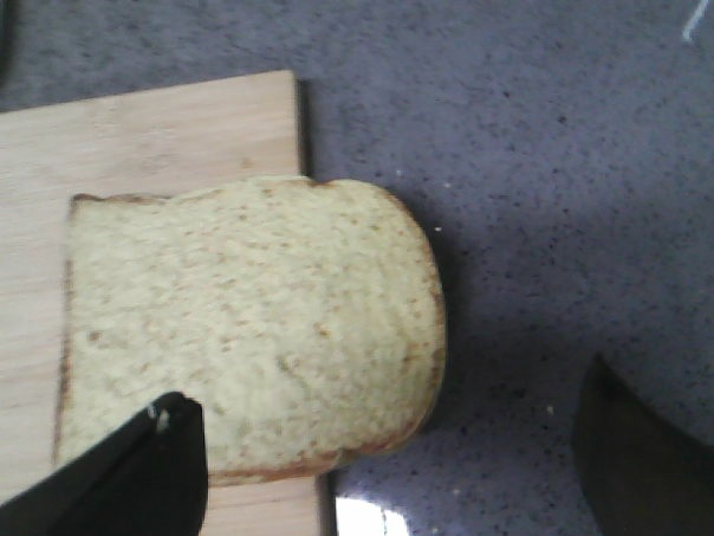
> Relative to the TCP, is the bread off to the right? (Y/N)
N
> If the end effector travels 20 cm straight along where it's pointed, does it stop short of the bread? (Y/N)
N
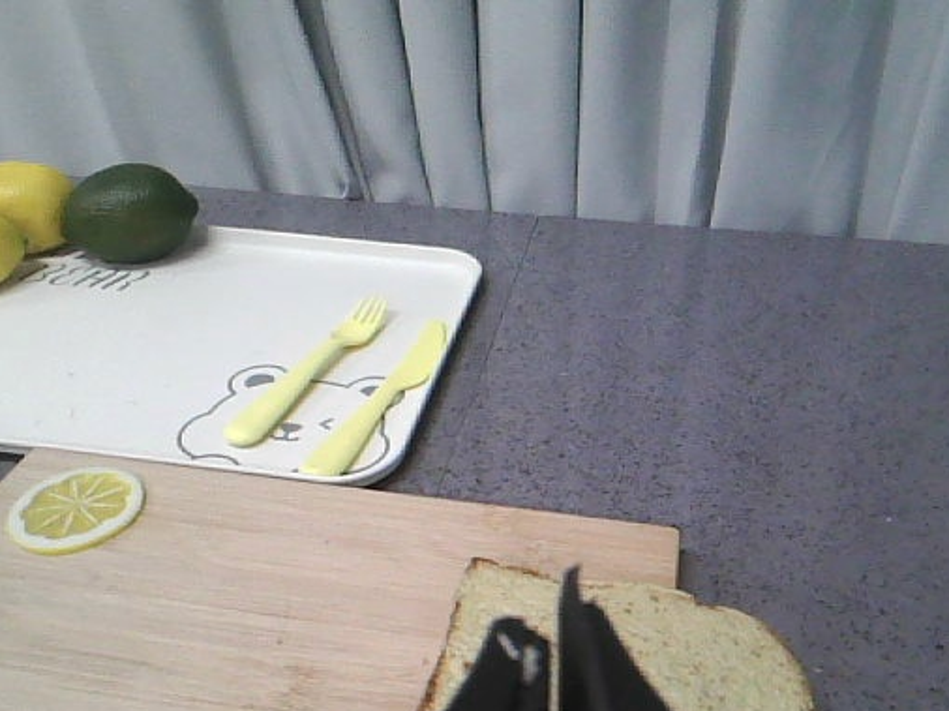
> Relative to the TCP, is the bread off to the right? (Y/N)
Y
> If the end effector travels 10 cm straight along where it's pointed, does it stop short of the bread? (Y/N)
Y
